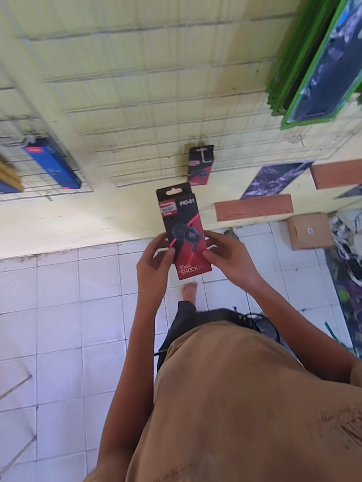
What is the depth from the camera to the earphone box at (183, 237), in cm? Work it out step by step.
Edges: (173, 185), (195, 275)
True size across the line of sight ≈ 18.2 cm
Apparent size = √((195 − 173)² + (275 − 185)²) = 93 px
Focal length ≈ 200 px
Distance from the camera = focal length × true size / apparent size = 200 × 18.2 / 93 = 39.1 cm
